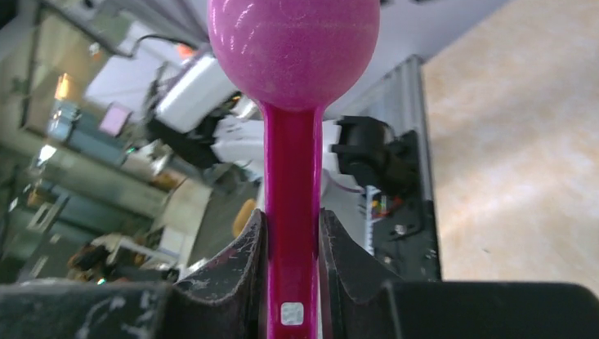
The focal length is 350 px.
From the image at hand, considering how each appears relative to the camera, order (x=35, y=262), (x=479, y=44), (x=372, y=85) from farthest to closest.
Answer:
1. (x=35, y=262)
2. (x=372, y=85)
3. (x=479, y=44)

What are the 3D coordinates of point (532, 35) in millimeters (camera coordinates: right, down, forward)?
(343, -197, 503)

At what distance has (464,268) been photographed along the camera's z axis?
1.403ft

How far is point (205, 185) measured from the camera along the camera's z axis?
13.375ft

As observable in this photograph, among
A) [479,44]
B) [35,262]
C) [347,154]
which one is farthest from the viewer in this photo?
[35,262]

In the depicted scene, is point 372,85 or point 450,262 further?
point 372,85

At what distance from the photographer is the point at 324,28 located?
0.338ft

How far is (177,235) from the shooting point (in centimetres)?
385.4

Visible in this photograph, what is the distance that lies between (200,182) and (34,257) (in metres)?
2.051

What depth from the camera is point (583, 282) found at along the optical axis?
0.322 meters

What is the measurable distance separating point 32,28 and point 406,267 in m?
4.605

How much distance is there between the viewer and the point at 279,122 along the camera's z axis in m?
0.121

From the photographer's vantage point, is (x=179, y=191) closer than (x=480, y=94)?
No

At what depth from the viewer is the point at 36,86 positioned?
3.924 meters

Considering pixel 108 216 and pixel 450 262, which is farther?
pixel 108 216

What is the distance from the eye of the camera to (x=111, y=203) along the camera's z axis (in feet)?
13.987

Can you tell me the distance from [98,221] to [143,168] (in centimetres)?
80.1

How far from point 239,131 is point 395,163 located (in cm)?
24.7

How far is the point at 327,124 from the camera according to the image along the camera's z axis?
1.762 ft

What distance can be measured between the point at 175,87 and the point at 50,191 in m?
4.583

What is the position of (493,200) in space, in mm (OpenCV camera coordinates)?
(245, 39, 437)

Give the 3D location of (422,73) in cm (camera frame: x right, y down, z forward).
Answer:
(24.4, -19.1, 68.8)

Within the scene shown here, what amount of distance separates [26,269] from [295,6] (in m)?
5.158
